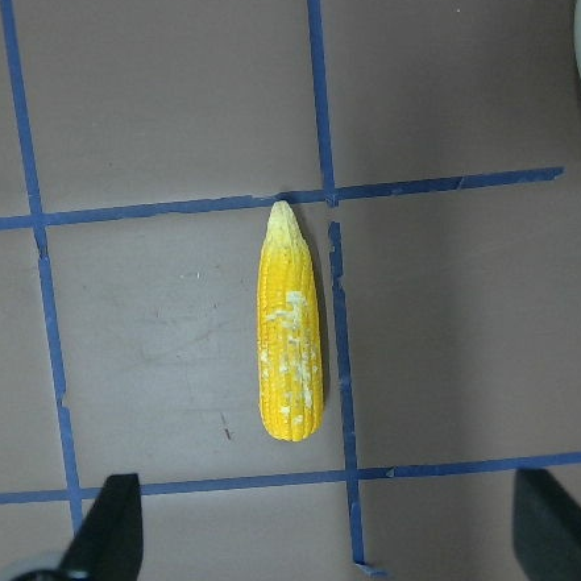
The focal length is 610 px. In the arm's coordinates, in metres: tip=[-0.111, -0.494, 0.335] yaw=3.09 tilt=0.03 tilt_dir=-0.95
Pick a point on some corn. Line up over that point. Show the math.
Corn: pixel (287, 303)
Going straight down, the gripper lands at: (303, 311)
Offset right in the image: about -0.011 m
Offset up in the image: about 0.006 m
Image right, in the arm's axes = (cos(yaw), sin(yaw)) = (cos(3.09), sin(3.09)) = (-0.999, 0.052)
Image up, in the arm's axes = (-sin(yaw), cos(yaw)) = (-0.052, -0.999)
Move = offset right * image right + offset up * image up = -0.011 * (-0.999, 0.052) + 0.006 * (-0.052, -0.999) = (0.011, -0.007) m
Target = tip + move = (-0.111, -0.494) + (0.011, -0.007) = (-0.100, -0.501) m
Distance to move = sqrt(0.011^2 + (-0.007)^2) = 0.013 m
Lined up before moving (within 0.02 m)? 0.013 < 0.02, so yes
